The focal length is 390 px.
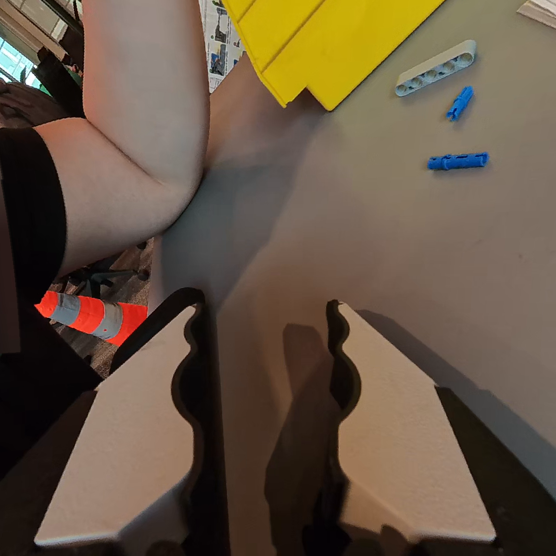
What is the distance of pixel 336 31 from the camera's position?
24.1 cm

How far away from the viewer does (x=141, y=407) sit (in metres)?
0.083

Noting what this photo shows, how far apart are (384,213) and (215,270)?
13.2 centimetres

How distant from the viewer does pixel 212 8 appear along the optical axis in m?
1.289

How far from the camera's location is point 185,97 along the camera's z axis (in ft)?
1.001

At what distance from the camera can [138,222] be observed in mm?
336

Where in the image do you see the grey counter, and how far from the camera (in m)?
(508, 301), 0.129 m

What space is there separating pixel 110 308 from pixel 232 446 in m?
1.060

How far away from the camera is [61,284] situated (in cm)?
228.5

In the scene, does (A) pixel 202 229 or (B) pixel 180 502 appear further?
(A) pixel 202 229

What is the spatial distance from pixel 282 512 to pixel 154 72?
28.2 cm

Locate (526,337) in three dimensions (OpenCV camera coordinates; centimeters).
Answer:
(7.5, 1.9, 11.9)

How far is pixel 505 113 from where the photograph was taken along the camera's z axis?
6.83 inches

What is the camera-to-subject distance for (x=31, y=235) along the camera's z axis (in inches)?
11.01

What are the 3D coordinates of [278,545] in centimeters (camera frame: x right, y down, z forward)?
(0.0, 10.3, 13.3)

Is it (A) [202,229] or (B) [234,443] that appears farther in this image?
(A) [202,229]

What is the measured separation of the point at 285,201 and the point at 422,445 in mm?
204

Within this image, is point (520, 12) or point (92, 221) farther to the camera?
point (92, 221)
